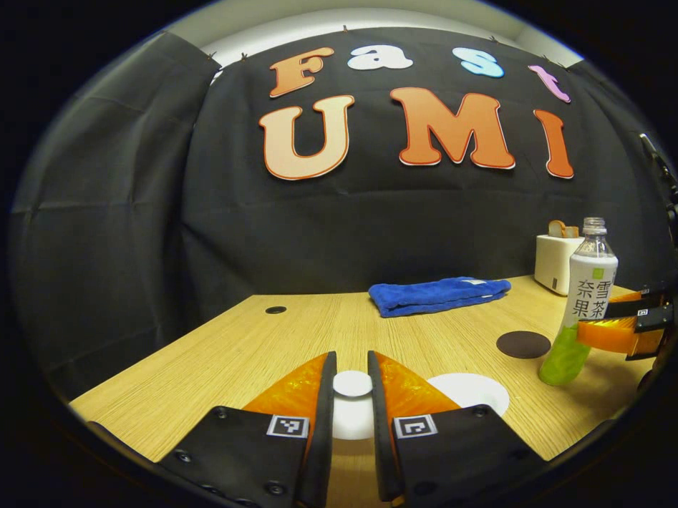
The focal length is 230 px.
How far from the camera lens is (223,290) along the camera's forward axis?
0.770 metres

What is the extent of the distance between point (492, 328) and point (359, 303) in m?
0.365

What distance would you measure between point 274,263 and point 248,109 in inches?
26.76

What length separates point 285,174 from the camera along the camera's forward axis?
667mm

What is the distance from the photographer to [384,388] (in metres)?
0.096

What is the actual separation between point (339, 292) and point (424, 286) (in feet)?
0.898

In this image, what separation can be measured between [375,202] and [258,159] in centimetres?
42.2

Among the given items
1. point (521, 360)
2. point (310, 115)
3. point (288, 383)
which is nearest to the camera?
point (288, 383)

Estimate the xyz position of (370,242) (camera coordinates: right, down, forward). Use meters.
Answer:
(0.092, -0.039, 0.664)

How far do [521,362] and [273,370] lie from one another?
1.230ft

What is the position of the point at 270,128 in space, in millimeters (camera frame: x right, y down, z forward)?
(-238, -489, 653)

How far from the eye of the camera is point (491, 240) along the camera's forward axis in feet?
1.897

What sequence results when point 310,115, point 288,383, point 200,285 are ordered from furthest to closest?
point 200,285 > point 310,115 > point 288,383

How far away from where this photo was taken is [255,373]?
29.1cm

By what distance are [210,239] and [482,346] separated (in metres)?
0.853

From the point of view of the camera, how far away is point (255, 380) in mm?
270

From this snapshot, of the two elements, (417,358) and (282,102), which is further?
(282,102)

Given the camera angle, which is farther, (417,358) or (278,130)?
(278,130)

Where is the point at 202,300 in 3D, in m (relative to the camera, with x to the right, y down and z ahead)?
(-0.546, 0.206, 0.779)

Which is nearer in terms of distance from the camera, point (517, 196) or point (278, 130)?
point (517, 196)

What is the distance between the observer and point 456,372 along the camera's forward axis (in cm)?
24.8

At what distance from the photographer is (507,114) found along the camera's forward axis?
18.18 inches

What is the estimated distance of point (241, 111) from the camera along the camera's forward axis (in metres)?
0.661
